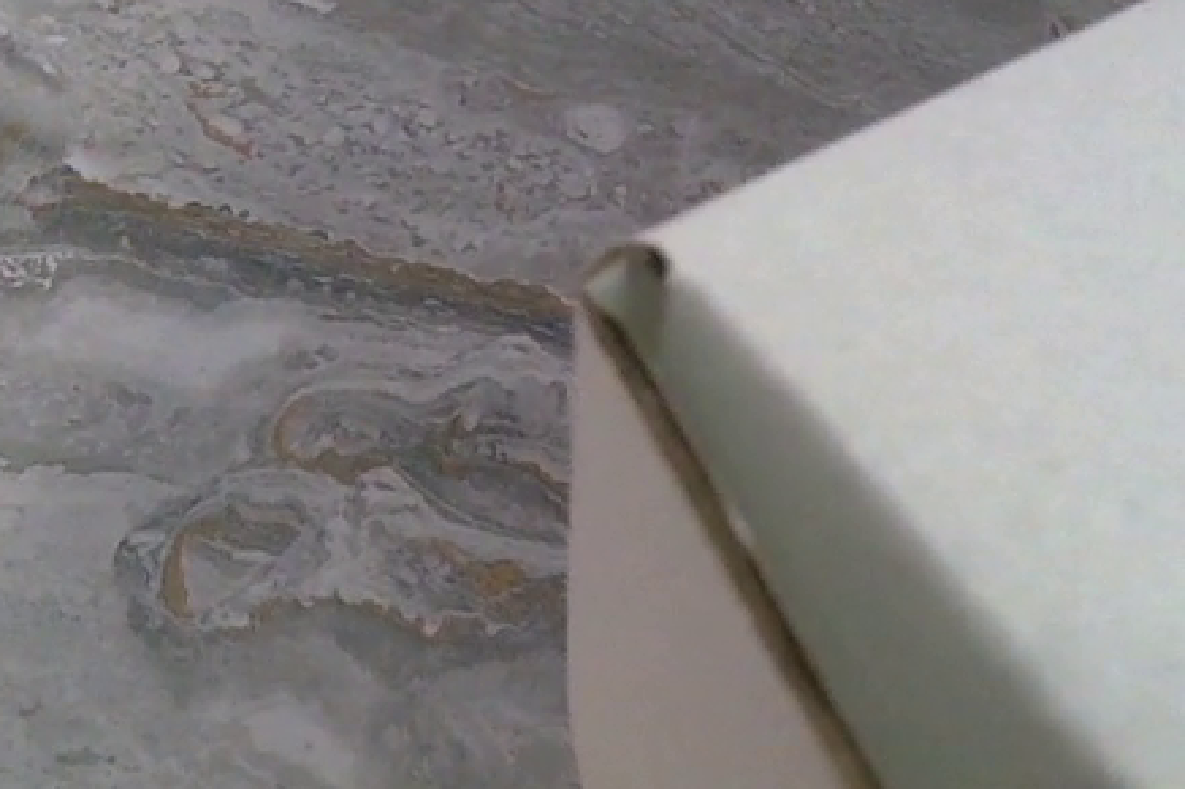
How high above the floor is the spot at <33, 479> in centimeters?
0.0 cm
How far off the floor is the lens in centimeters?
15.5 cm
